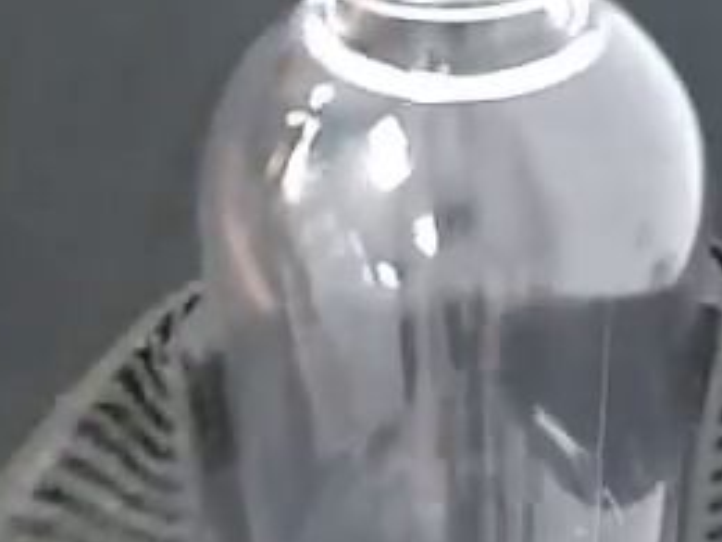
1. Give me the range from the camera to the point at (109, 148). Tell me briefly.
Roughly 21.7cm from the viewpoint.
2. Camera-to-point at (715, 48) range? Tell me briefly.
Estimated at 24.7cm.
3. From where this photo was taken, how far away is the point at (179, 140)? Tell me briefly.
The depth is 21.9cm.
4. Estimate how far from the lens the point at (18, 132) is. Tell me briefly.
About 21.6cm.
